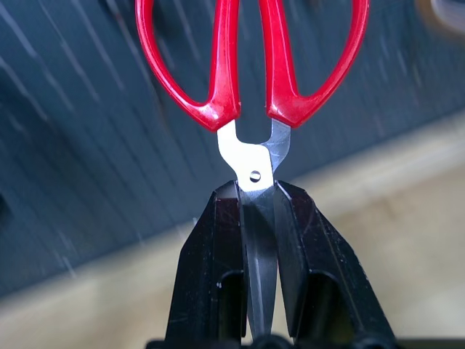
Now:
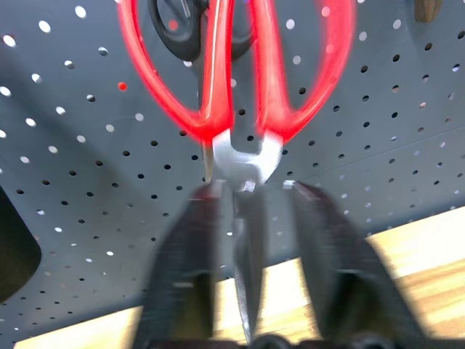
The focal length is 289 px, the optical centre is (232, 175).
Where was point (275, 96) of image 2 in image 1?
moved
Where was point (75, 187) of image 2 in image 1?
[31, 158]
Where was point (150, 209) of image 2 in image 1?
[104, 176]
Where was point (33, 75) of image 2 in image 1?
out of view
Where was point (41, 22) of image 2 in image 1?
out of view
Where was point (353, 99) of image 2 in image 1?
hidden
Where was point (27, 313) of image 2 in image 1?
out of view
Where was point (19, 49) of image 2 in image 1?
out of view
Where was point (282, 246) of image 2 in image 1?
hidden
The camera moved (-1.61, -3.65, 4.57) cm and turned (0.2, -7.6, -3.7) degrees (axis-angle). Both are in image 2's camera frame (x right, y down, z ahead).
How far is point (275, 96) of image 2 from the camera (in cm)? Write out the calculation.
In image 1: it moved, so can't triangulate
Depth ≈ 11.0 cm
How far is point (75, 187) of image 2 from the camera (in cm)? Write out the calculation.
In image 1: (31, 158)
Lens distortion: small
With the camera's turn undone = (31, 158) rotated by (-0.2, 7.6, 3.7) degrees = (85, 150)
Shift in y = 150 − 187 = -37 px
Pixels from centre = 150 − 175 = -25 px
Depth = (focal length × move down − pixels from centre × move ahead) ÷ shift = (289 × (-3.65) − (-25) × 4.57) ÷ (-37) = (-1054.85 − (-114.25)) ÷ (-37) = -940.6 ÷ (-37) = 25.4 cm
